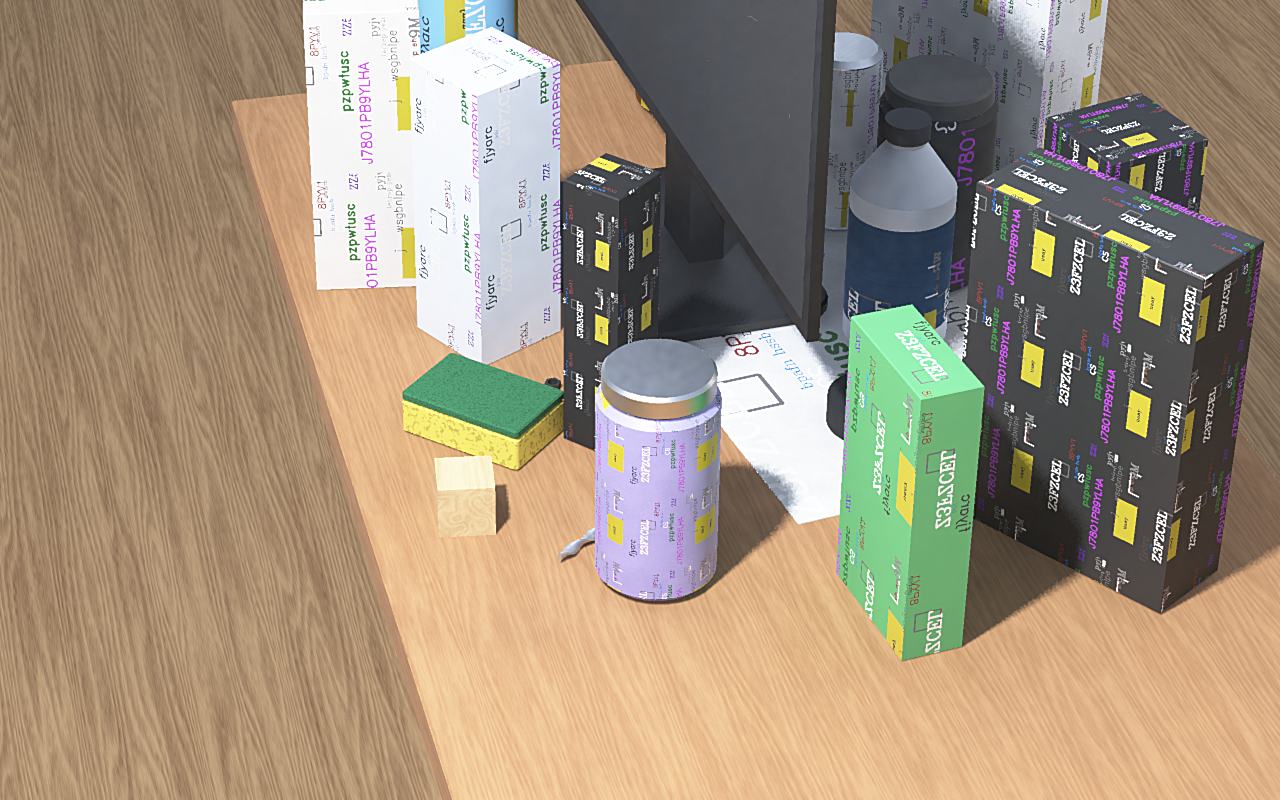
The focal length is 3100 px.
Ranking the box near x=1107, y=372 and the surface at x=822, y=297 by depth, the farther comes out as the surface at x=822, y=297.
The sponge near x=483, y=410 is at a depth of 1.94m.
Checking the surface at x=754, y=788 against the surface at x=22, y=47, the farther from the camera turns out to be the surface at x=22, y=47.
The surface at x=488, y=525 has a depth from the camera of 1.88m.
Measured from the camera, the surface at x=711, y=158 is 2.01m away.
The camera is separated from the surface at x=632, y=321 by 1.91m.
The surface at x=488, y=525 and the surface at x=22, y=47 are 2.17m apart.
